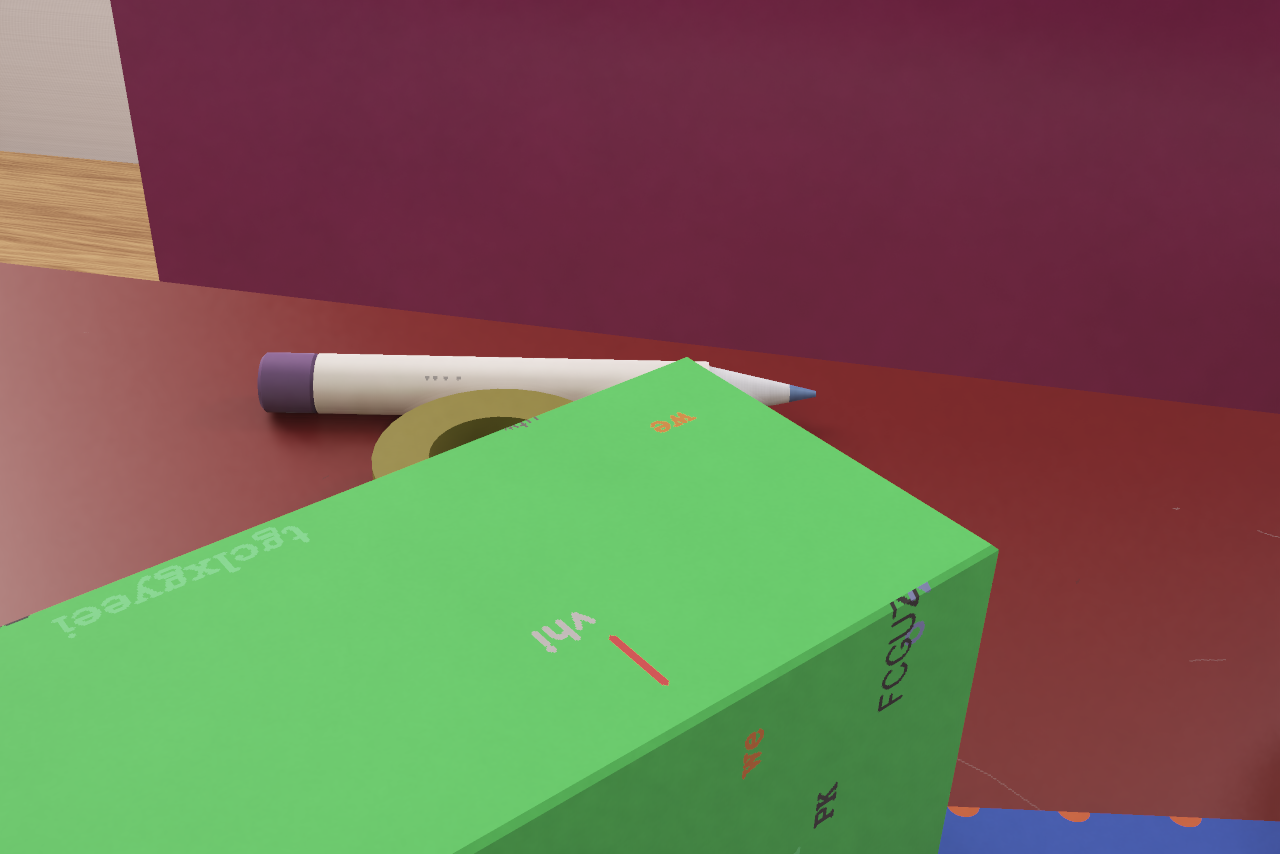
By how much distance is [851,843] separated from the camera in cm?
21.1

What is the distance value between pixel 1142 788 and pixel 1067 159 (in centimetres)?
38.2

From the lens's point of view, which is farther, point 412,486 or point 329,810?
point 412,486

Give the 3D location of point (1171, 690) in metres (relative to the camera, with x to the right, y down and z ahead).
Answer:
(0.111, 0.055, 0.299)

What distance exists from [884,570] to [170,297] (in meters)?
0.30

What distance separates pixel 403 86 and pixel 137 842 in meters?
0.53

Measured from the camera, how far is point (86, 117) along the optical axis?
2.83 metres

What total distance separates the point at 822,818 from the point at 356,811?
74 millimetres

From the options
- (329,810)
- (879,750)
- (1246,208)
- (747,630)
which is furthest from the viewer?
(1246,208)

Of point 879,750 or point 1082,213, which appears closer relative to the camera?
point 879,750

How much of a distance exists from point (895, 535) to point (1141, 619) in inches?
5.62

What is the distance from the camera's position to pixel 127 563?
32.6cm

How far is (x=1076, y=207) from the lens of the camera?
612 millimetres

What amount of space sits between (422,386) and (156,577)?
0.609 ft

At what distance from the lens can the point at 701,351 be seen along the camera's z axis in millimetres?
415

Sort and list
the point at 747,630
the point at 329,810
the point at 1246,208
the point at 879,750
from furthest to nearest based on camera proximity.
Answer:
the point at 1246,208 → the point at 879,750 → the point at 747,630 → the point at 329,810

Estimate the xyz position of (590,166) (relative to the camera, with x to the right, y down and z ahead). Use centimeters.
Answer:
(-2.2, -11.8, 64.6)

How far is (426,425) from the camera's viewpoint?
1.126ft

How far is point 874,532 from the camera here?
0.20 meters

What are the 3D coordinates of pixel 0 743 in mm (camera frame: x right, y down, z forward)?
(-73, 36, 163)

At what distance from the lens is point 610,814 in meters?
0.17

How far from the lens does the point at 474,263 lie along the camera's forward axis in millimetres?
685
